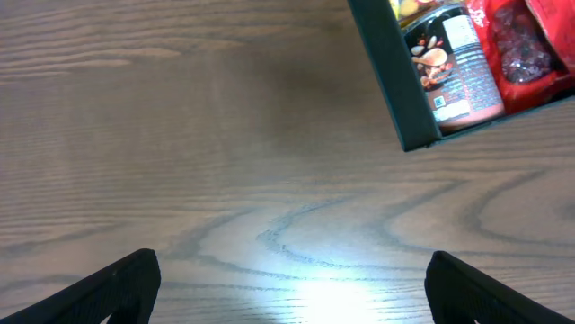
Q: How far the fingers are from the red snack bag at x=530, y=75? Measure in cm.
A: 28.3
